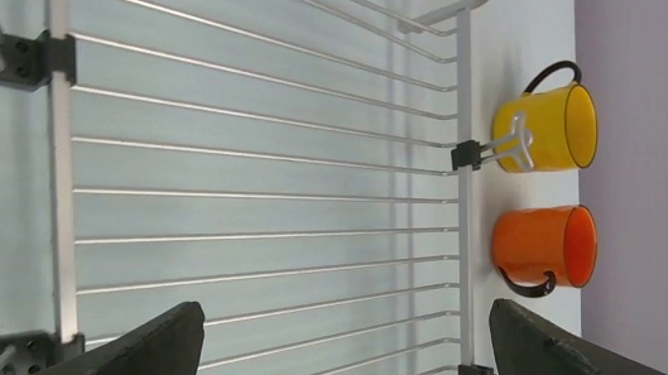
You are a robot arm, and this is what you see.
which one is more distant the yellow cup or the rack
the yellow cup
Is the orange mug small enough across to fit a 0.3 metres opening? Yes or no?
yes
